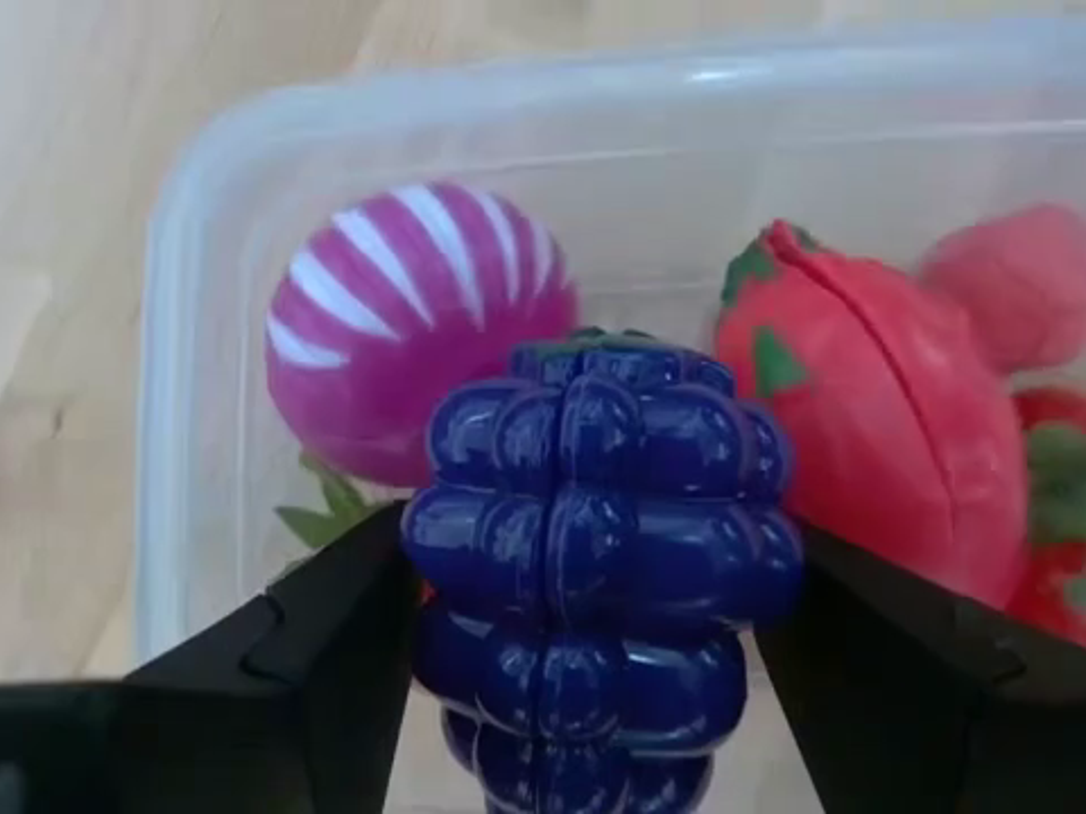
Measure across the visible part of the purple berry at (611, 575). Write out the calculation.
Real span ~ 4.2 cm
Endpoints: (419, 575), (799, 575)
Apparent span = 799 - 419 = 380 px
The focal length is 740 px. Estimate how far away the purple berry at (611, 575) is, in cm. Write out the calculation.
Depth = focal length * real span / apparent span = 740 * 4.2 / 380 = 8.2 cm
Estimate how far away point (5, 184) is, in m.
0.175
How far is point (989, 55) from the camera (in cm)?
15.2
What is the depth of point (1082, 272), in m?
0.117
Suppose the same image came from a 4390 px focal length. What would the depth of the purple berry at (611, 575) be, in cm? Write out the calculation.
Depth = focal length * real span / apparent span = 4390 * 4.2 / 380 = 48.5 cm
